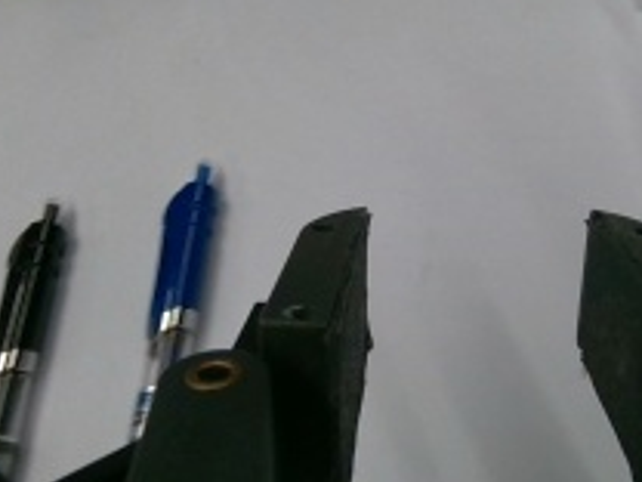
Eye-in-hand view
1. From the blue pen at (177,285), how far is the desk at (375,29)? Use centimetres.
11.9 cm.
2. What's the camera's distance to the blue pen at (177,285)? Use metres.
0.199 m.
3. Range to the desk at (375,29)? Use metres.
0.245 m.
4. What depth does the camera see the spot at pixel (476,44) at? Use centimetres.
23.0 cm.
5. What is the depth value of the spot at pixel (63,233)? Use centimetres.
22.5 cm.
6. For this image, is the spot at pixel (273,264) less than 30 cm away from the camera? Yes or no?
Yes.
